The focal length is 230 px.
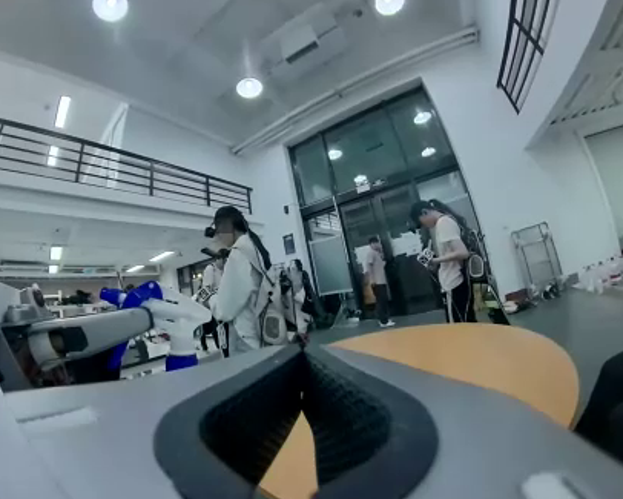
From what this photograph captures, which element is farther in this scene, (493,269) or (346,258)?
(346,258)

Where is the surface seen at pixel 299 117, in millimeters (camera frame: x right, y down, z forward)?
(-219, -2511, 4016)

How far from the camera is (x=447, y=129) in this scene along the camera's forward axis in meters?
2.977

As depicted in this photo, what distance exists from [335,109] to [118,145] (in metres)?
3.704

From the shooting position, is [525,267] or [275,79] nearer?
[525,267]

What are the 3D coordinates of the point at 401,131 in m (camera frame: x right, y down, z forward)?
(1.560, -2.027, 3.569)

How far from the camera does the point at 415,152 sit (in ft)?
11.374

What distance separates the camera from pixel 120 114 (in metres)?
2.917

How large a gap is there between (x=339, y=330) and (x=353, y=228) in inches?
68.19

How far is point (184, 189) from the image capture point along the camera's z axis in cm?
353.5

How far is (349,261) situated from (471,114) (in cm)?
308.9

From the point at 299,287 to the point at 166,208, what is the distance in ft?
8.064

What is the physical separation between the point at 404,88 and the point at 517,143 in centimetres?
207.9

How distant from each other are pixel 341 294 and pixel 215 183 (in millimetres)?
3044

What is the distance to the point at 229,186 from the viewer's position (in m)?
4.261

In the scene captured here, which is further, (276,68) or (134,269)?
(134,269)

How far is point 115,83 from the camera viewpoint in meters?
2.484

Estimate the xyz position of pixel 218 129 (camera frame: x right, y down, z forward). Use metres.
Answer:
(-1.875, -2.392, 4.130)

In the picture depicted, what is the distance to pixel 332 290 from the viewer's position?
159.81 inches

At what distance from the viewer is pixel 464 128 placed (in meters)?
2.847

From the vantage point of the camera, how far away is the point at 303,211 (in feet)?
14.423
